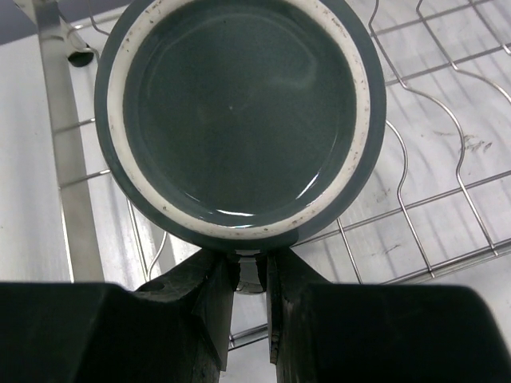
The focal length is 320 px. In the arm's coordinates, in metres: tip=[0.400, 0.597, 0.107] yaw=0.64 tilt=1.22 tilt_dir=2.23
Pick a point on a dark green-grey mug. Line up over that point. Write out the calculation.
Dark green-grey mug: at (240, 108)
Going straight down, the gripper lands at: (250, 228)
Gap right in the image ≈ 0.003 m
Gap up in the image ≈ 0.022 m
Image right, in the arm's axes = (cos(yaw), sin(yaw)) = (cos(0.64), sin(0.64)) = (0.802, 0.597)
Image up, in the arm's axes = (-sin(yaw), cos(yaw)) = (-0.597, 0.802)
Move = gap right × image right + gap up × image up = 0.003 × (0.802, 0.597) + 0.022 × (-0.597, 0.802) = (-0.011, 0.019) m
New position = tip + move = (0.400, 0.597) + (-0.011, 0.019) = (0.389, 0.616) m
Length of the move = √((-0.011)² + 0.019²) = 0.022 m
Lined up before moving (within 0.02 m)? 0.022 ≥ 0.02, so no
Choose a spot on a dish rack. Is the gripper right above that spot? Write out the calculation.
Dish rack: at (435, 197)
Going straight down, the gripper lands at: (250, 228)
Gap right in the image ≈ 0.130 m
Gap up in the image ≈ 0.041 m
Image right, in the arm's axes = (cos(yaw), sin(yaw)) = (cos(0.64), sin(0.64)) = (0.802, 0.597)
Image up, in the arm's axes = (-sin(yaw), cos(yaw)) = (-0.597, 0.802)
Move = gap right × image right + gap up × image up = 0.130 × (0.802, 0.597) + 0.041 × (-0.597, 0.802) = (0.080, 0.110) m
New position = tip + move = (0.400, 0.597) + (0.080, 0.110) = (0.480, 0.707) m
Length of the move = √(0.080² + 0.110²) = 0.136 m
Lined up (within 0.02 m)? 0.136 ≥ 0.02, so no
